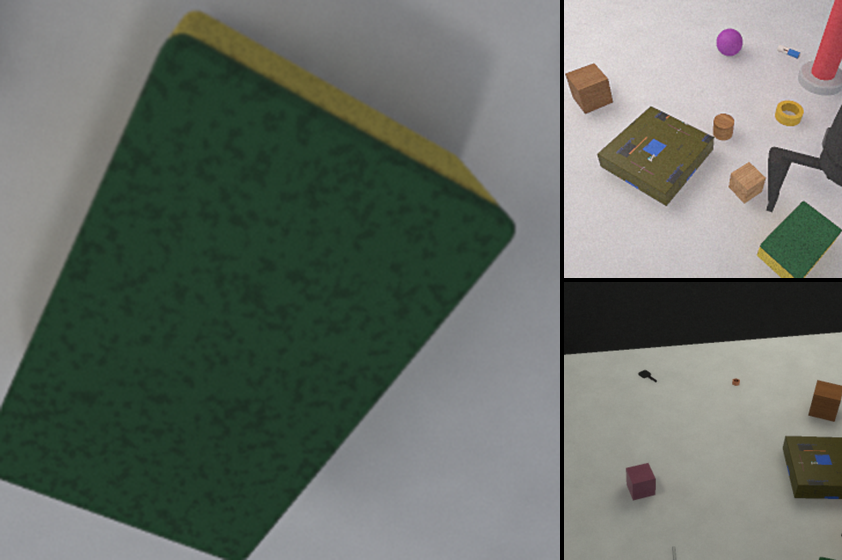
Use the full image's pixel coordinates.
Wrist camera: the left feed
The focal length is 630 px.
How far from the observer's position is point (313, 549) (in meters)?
0.187

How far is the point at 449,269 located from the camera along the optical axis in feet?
0.343

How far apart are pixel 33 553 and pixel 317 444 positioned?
0.114 metres

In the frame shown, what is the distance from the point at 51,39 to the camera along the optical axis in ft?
0.377

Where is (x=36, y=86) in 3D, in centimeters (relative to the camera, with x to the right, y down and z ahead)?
(-4.7, -3.7, 11.9)

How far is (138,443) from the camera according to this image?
0.397 ft

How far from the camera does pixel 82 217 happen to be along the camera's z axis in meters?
0.133

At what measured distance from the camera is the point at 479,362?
6.11 inches

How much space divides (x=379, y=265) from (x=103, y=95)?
62mm

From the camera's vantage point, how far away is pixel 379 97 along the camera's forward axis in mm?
123

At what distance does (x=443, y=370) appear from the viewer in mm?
156

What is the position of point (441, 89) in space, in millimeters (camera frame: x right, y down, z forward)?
(31, -36, 123)
